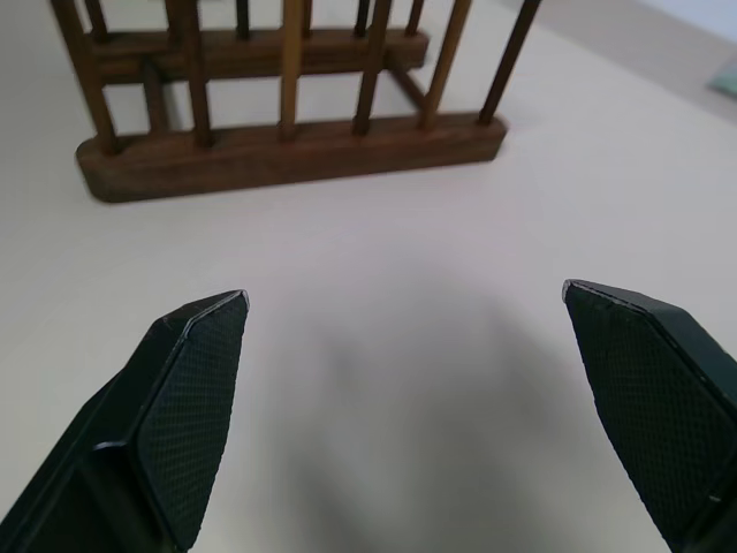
[INFO] rack (x, y): (x=287, y=149)
[INFO] the surface at (x=438, y=384) ↔ the surface at (x=314, y=174) distance: 11.8 cm.
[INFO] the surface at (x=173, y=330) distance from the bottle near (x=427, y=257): No bottle visible.
